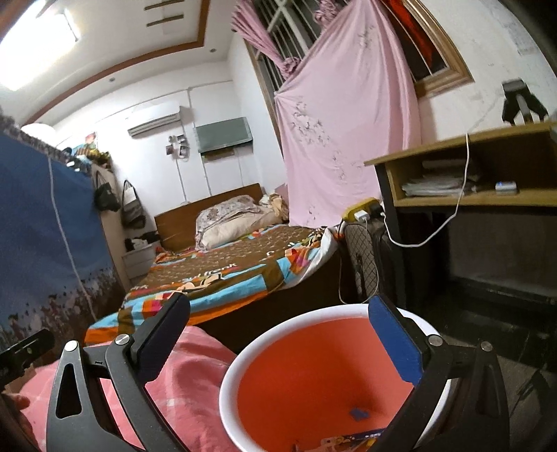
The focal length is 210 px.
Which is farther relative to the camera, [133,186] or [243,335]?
[133,186]

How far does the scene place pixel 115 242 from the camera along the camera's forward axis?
1.858m

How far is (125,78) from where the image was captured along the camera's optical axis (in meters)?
1.909

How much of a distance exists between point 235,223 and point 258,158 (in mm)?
1045

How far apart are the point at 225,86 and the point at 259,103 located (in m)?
1.062

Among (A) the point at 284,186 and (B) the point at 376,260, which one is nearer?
(B) the point at 376,260

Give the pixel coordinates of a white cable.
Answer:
(445, 222)

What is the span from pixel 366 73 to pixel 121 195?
287.6 centimetres

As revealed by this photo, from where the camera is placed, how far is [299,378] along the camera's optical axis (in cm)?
30.0

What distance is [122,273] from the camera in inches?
69.89

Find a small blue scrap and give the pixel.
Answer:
(359, 413)

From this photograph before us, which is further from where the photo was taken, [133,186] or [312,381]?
[133,186]

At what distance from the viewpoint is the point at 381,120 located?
2.704 feet

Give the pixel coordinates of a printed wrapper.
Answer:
(351,440)

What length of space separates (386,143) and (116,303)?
7.201 ft

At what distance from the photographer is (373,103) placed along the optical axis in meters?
0.823

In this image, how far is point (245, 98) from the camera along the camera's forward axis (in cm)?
238.6

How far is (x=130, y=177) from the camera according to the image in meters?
2.264

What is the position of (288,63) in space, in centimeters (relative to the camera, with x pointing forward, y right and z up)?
(129.6, 9.2, 132.6)

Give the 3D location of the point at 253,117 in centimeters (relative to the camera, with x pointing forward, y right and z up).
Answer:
(238.5, -28.7, 143.0)
